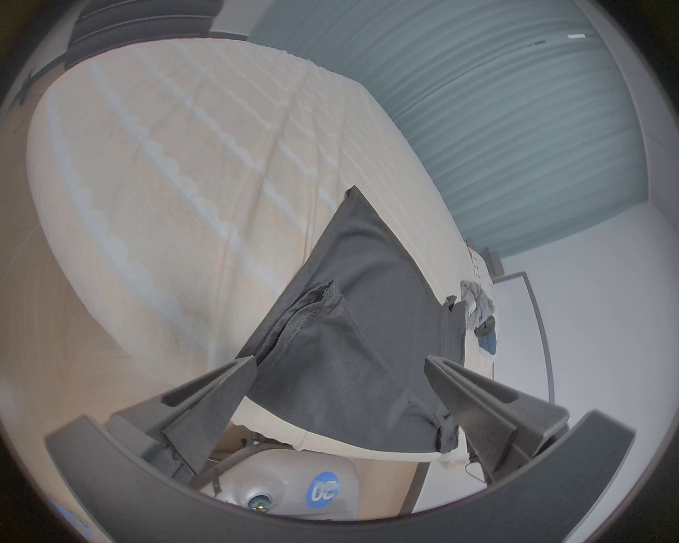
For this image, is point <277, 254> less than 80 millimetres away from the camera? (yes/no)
No.
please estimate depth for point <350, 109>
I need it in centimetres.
Around 46.6 centimetres.
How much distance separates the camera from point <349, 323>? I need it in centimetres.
Around 20.1 centimetres.
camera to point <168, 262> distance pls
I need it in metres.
Around 0.105 metres.
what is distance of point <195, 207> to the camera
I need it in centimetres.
Around 12.5 centimetres.
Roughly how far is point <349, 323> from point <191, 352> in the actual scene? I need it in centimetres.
Around 15.3 centimetres.
